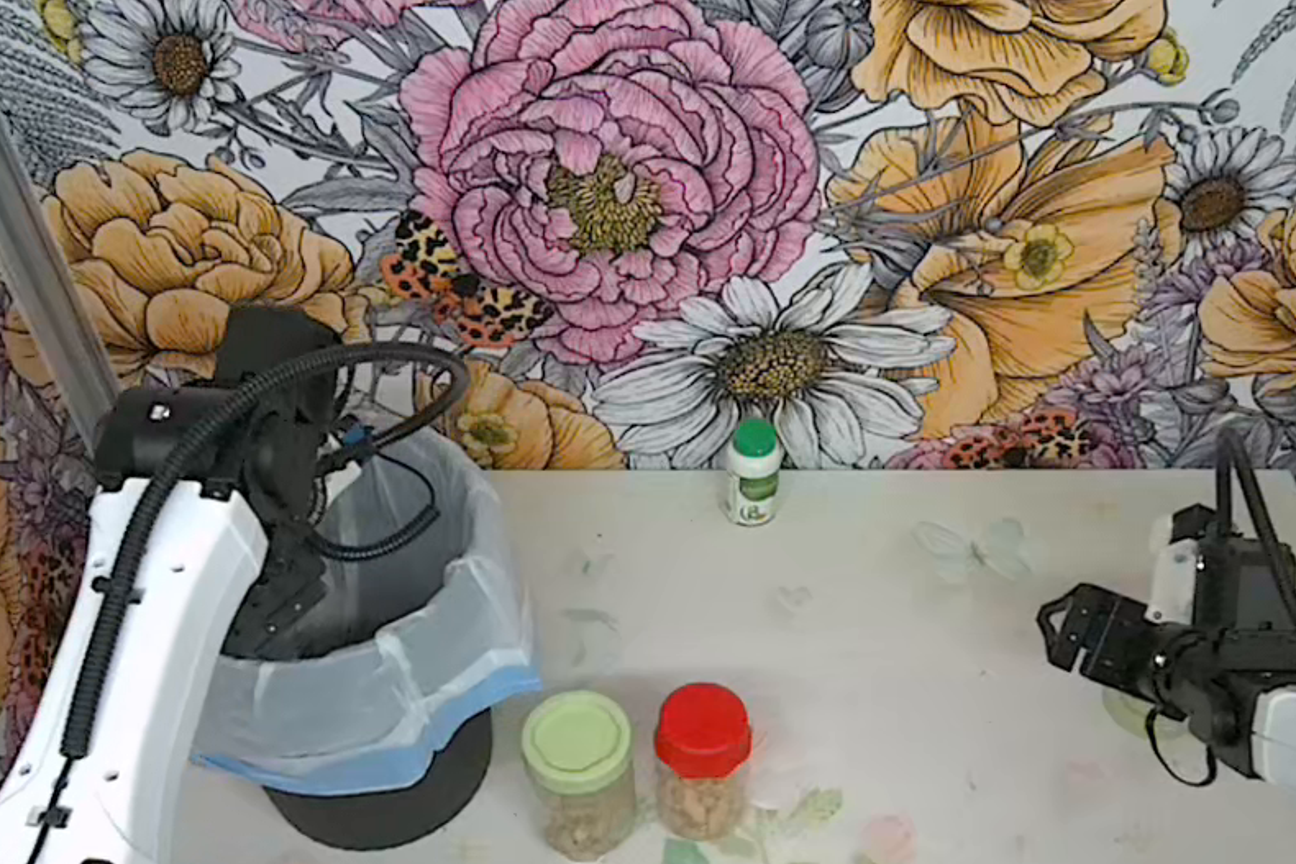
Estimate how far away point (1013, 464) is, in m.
1.280
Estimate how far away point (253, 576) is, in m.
0.569
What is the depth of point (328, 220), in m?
1.050
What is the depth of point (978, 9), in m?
0.922
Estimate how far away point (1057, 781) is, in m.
1.029
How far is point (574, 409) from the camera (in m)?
1.208
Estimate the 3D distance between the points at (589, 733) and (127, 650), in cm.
43.0
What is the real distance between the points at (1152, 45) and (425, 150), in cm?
56.8
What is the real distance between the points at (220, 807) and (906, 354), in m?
0.718
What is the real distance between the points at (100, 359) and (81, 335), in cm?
3.9
